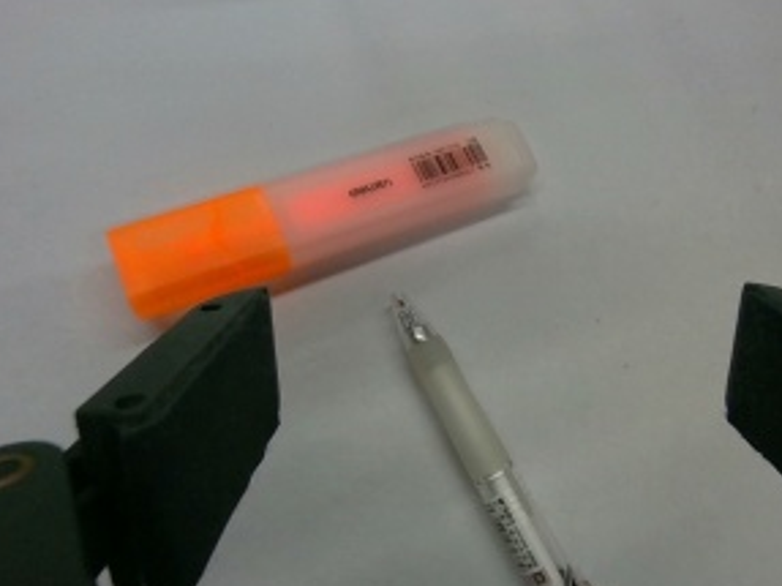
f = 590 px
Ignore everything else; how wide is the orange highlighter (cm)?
The real width of the orange highlighter is roughly 3.0 cm.
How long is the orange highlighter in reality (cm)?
The estimated length of the orange highlighter is 12.0 cm.
